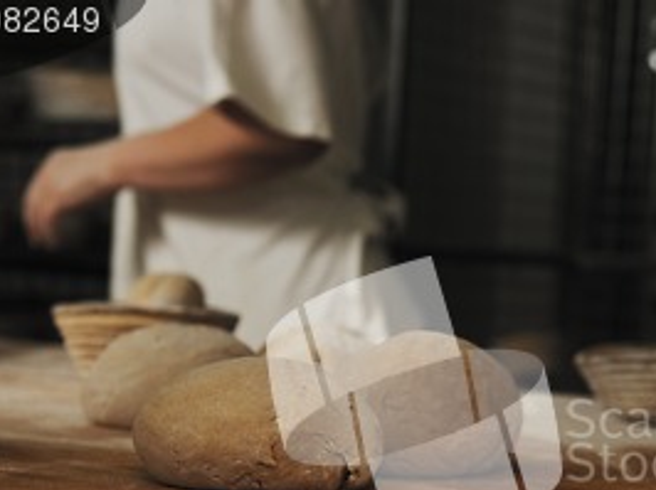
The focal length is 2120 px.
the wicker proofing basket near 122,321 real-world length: 0.21 metres.
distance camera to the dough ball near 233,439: 1.89 metres.
